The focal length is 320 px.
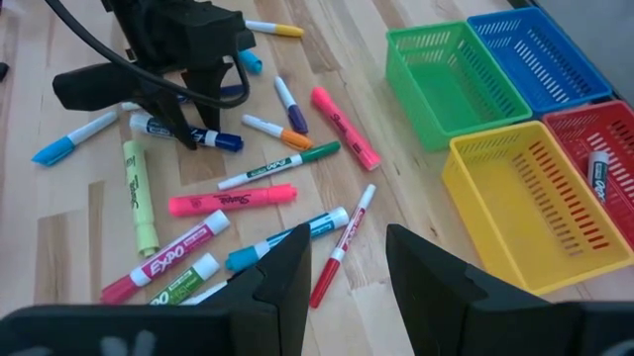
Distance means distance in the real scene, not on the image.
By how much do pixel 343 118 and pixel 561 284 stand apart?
0.252 metres

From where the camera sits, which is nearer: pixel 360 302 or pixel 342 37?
pixel 360 302

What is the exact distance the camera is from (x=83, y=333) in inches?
1.44

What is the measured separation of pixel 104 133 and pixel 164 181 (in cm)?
9.2

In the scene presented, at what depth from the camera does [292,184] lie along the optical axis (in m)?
0.341

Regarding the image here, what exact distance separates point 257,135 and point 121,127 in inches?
5.85

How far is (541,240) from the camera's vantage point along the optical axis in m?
0.334

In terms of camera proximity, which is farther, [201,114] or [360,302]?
[201,114]

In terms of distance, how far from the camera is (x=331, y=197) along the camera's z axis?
0.338 metres

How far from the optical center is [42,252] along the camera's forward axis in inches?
11.34

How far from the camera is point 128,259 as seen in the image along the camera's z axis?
292mm

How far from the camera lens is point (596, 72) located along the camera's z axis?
0.376 metres

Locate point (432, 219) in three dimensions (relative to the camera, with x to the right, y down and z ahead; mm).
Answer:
(121, 42, 338)

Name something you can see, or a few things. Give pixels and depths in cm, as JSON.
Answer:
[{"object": "blue-capped marker", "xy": [203, 137], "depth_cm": 34.6}]

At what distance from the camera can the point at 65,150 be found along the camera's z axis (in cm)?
32.7

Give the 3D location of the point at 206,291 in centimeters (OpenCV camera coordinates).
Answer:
(-9.8, 9.9, 28.2)

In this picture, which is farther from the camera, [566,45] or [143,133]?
[566,45]

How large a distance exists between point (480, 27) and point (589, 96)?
15.1 cm
